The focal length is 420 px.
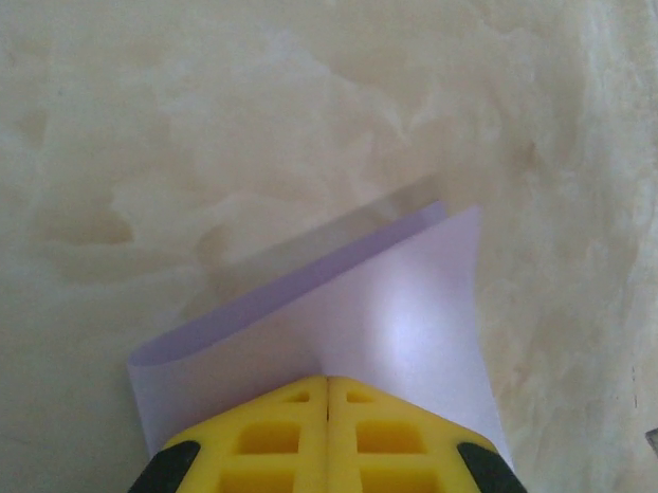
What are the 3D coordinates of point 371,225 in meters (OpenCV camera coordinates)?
(0.011, -0.005, 0.110)

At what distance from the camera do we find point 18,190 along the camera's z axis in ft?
0.21

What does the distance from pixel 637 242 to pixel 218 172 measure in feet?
0.81

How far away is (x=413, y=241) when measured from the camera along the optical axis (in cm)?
12.0

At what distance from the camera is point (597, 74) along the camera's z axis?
209mm

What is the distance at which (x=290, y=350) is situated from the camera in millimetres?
90

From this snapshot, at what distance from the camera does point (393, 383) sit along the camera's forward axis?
0.362 ft

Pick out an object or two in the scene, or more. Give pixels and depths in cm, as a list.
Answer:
- desk (205, 116): 8.4 cm

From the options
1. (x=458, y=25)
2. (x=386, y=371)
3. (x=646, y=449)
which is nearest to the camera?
(x=386, y=371)

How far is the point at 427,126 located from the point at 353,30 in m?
0.04

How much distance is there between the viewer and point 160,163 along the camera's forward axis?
0.256 feet

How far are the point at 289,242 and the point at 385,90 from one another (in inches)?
2.12

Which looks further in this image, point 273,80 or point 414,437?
point 273,80

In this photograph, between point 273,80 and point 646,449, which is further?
point 646,449

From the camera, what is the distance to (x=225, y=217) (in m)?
0.09

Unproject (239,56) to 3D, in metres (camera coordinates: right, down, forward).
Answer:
(-0.019, -0.041, 0.089)

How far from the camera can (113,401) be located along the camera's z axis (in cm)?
7.1
